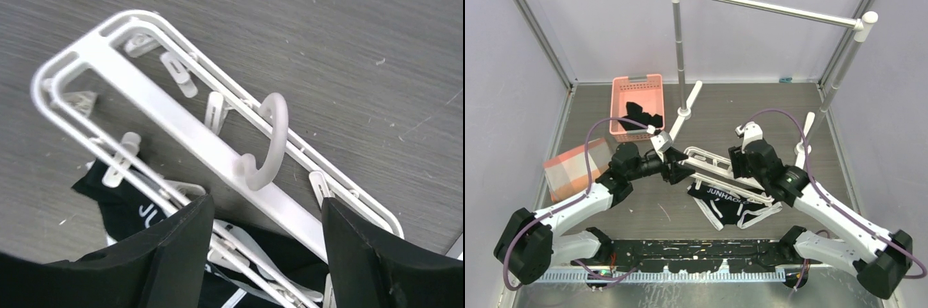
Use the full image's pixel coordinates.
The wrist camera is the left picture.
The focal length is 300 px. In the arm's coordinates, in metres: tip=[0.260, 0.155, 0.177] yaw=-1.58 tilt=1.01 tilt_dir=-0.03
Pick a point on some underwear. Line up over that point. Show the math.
Underwear: at (118, 205)
Spot straight below the gripper: (264, 205)
Gap right in the image ≈ -0.138 m
Gap up in the image ≈ 0.000 m
Image right, in the arm's axes = (cos(yaw), sin(yaw)) = (cos(-1.58), sin(-1.58)) = (-0.009, -1.000)
Image up, in the arm's axes = (-sin(yaw), cos(yaw)) = (1.000, -0.009)
Move = gap right * image right + gap up * image up = -0.138 * (-0.009, -1.000) + 0.000 * (1.000, -0.009) = (0.001, 0.138) m
New position = tip + move = (0.260, 0.155) + (0.001, 0.138) = (0.261, 0.293) m
Distance to move = sqrt(0.001^2 + 0.138^2) = 0.138 m
Lined up to begin with (within 0.02 m)? 0.138 >= 0.02, so no
